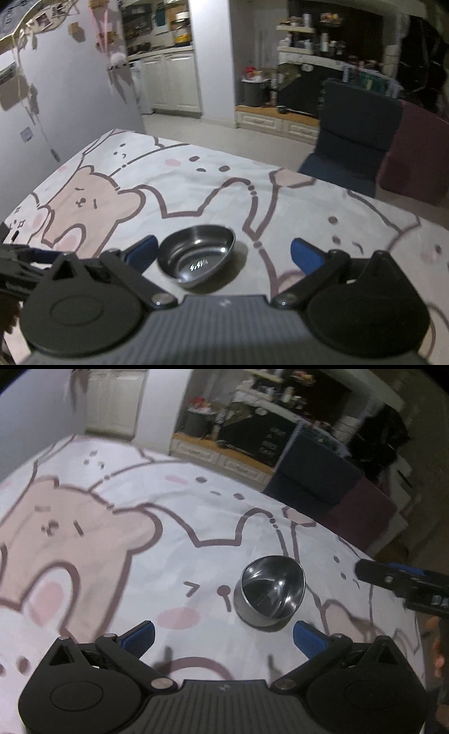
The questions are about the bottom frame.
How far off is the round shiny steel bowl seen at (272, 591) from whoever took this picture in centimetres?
Approximately 30.8 cm
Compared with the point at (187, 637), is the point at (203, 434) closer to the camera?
No
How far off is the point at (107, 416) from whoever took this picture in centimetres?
Approximately 155.8 cm
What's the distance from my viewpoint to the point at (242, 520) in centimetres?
Approximately 38.3 cm
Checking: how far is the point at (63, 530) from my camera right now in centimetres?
Approximately 24.8 cm
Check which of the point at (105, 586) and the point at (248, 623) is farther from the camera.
The point at (248, 623)
